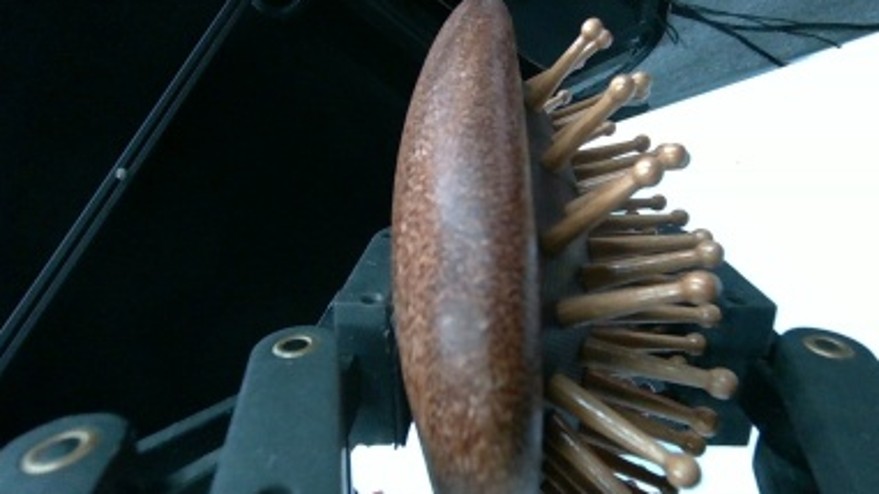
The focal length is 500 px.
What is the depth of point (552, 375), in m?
0.069
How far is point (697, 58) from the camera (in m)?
1.458
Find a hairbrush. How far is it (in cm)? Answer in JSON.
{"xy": [471, 273], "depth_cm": 5.8}
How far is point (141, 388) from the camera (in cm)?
112.6
